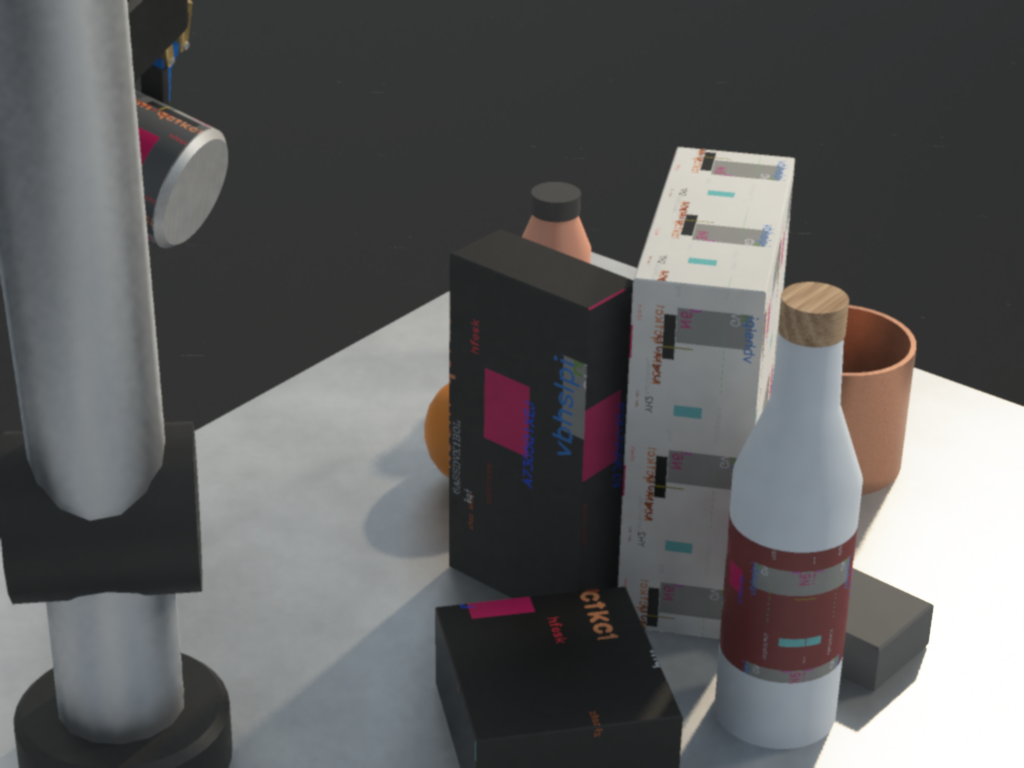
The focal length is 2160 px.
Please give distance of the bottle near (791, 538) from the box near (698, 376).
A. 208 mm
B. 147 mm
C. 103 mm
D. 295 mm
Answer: C.
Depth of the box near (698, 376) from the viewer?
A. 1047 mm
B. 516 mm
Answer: A.
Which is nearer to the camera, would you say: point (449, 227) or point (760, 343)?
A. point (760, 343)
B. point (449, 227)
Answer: A.
